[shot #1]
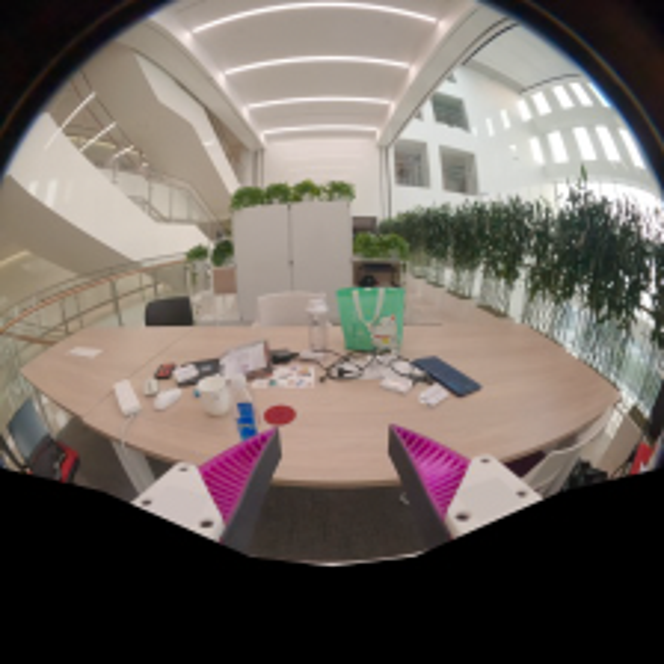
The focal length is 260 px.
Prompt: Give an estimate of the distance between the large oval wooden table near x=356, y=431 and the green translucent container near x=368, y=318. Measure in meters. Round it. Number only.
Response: 0.5

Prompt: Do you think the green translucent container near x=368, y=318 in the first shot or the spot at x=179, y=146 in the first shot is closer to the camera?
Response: green translucent container near x=368, y=318 in the first shot

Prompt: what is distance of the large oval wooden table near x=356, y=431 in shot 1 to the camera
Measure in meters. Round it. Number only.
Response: 0.6

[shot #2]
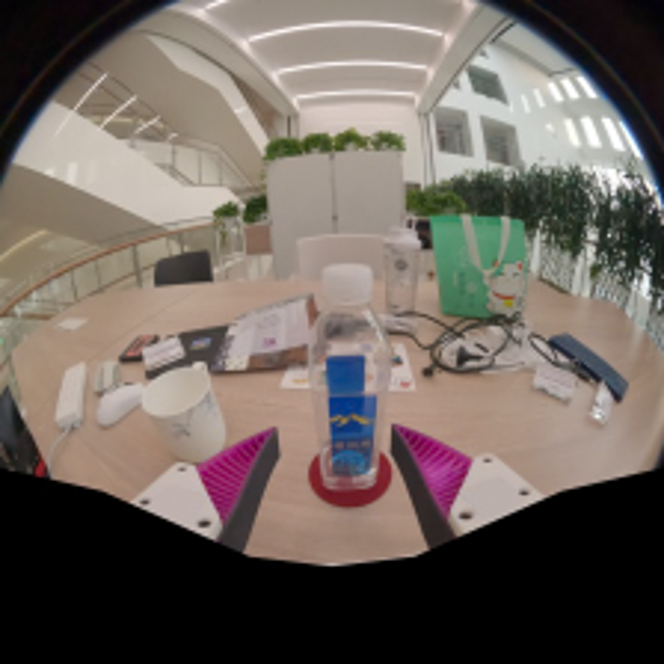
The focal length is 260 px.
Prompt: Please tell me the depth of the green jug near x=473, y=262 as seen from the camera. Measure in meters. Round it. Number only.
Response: 0.5

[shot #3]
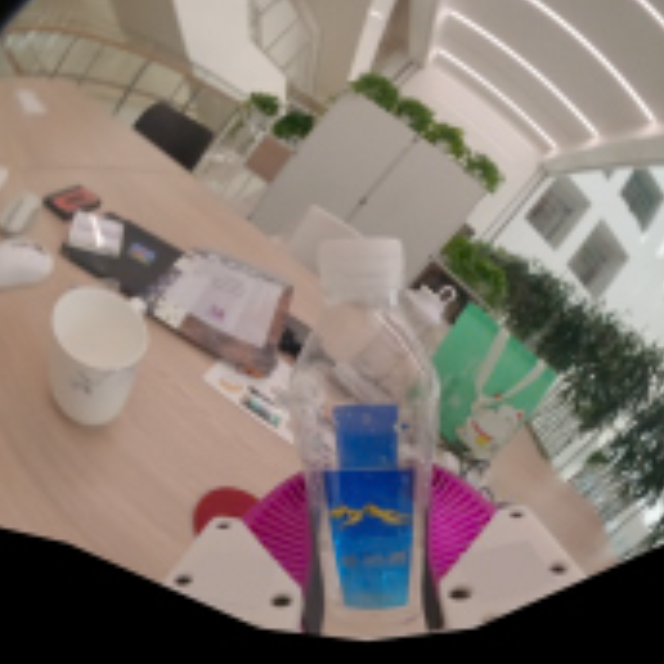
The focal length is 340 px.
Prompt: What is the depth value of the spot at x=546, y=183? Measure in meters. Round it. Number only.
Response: 5.3

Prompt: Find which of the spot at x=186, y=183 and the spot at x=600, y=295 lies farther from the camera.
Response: spot at x=600, y=295

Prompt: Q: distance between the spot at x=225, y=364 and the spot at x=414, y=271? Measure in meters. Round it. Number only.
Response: 2.6

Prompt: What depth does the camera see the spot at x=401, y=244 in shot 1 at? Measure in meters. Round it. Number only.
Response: 3.3

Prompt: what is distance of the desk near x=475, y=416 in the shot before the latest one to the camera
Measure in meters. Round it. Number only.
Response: 0.3

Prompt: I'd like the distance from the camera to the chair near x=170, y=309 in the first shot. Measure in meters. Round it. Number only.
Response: 1.8

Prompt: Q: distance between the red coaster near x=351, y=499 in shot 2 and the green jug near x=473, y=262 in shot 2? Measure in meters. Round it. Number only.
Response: 0.5

